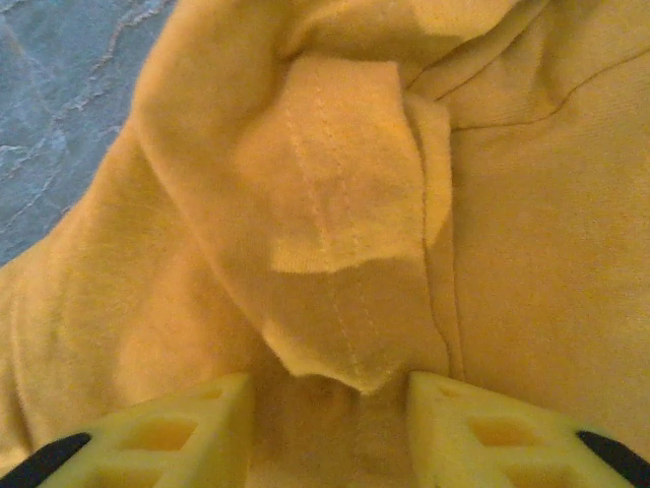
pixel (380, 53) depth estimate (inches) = 3.6
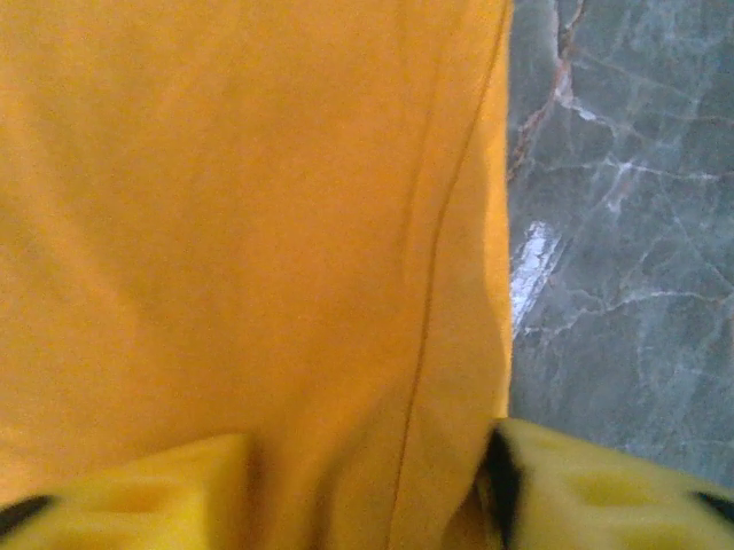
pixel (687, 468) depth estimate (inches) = 4.2
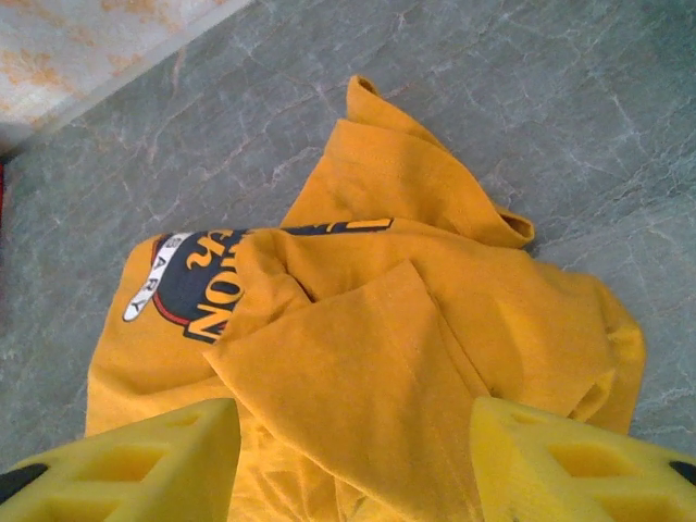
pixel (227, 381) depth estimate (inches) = 6.6
